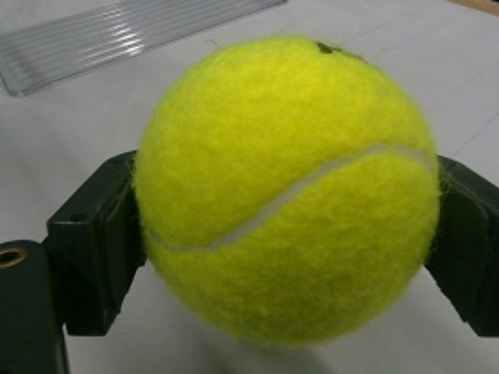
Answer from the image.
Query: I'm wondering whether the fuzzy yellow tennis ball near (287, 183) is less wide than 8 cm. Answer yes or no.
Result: Yes.
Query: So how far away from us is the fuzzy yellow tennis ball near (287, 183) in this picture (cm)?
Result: The depth is 5.3 cm.
